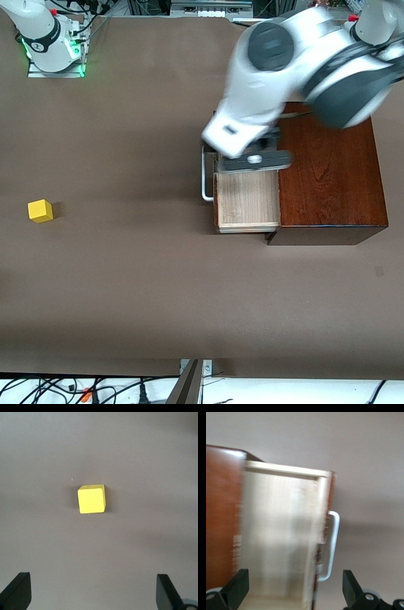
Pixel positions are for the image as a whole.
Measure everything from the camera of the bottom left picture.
Quick sanity check: is the block @ column 91, row 499 closer than 55 cm to the end effector tips?

yes

